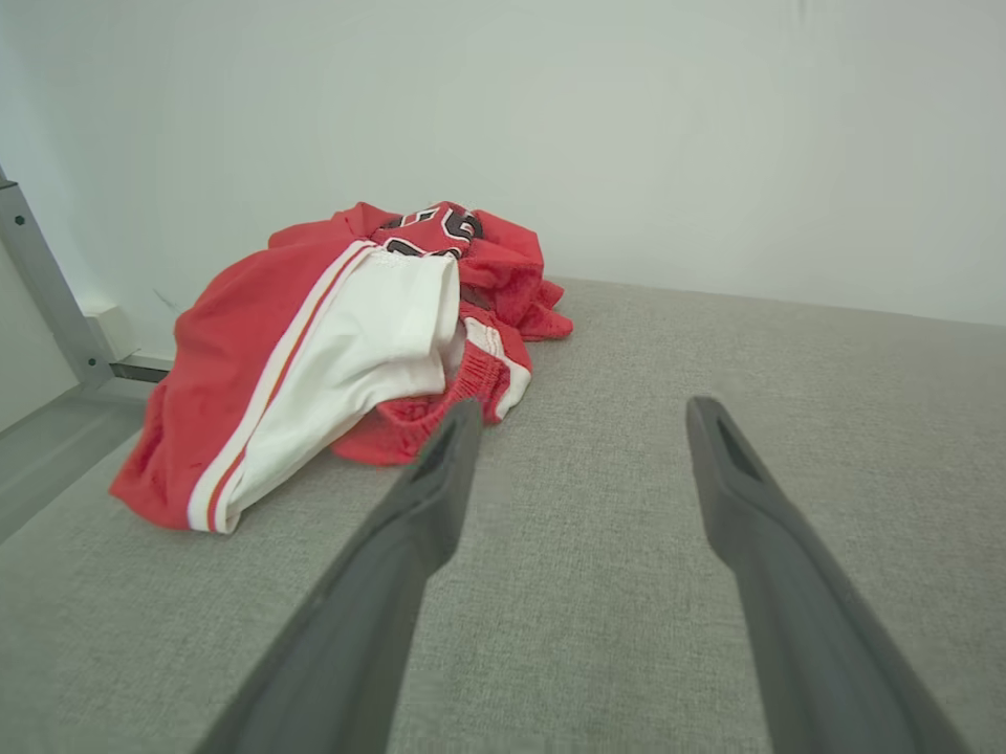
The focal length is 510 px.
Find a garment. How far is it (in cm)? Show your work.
Pixel: (319, 326)
Edge pixels: (120, 471), (447, 255)
Span in the image = √((447 - 120)² + (471 - 255)²) = 392 px
True span ≈ 18.6 cm
Distance = focal length · true span / span in the image = 510 · 18.6 / 392 = 24.2 cm
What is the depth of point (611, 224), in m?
0.62
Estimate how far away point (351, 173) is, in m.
0.63
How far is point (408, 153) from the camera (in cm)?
60.9
